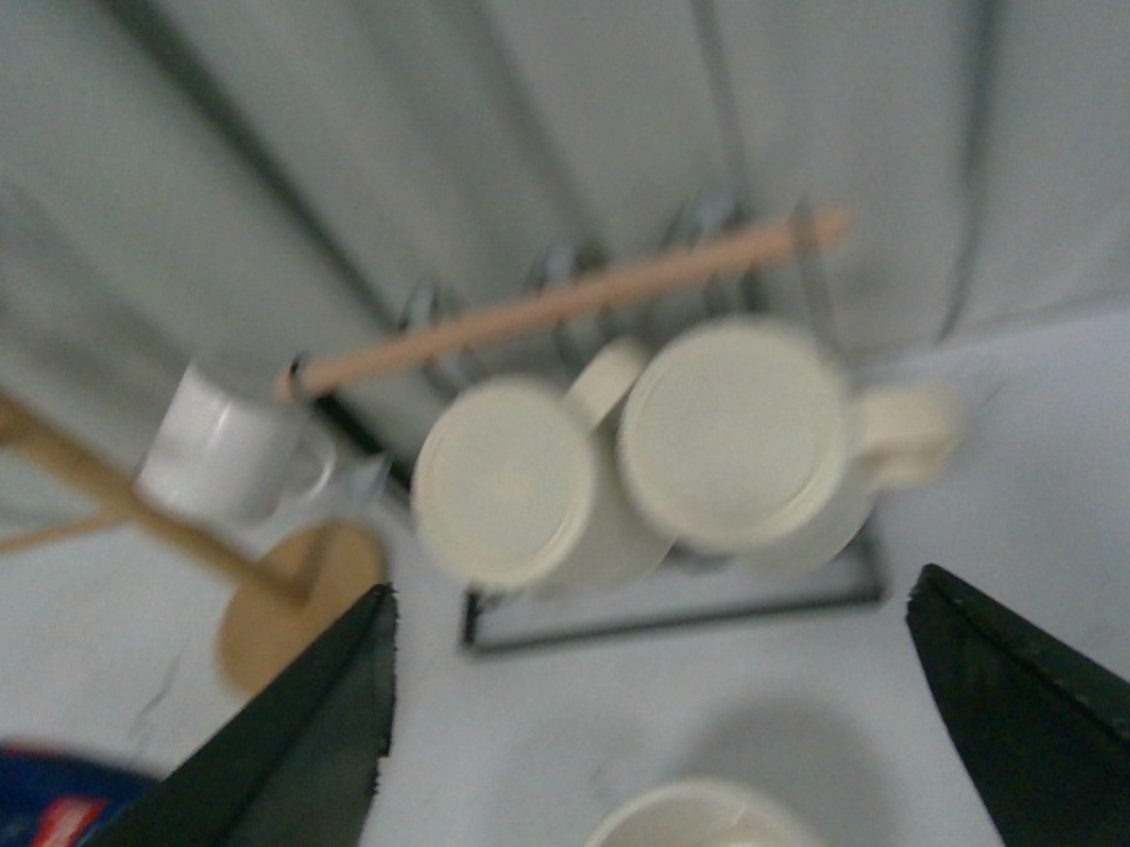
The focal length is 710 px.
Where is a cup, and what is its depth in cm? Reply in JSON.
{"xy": [519, 502], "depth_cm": 23.1}
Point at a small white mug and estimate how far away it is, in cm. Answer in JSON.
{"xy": [751, 450], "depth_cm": 20.5}
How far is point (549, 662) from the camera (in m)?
0.361
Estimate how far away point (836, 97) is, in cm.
27.4
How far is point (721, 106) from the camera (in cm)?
27.3
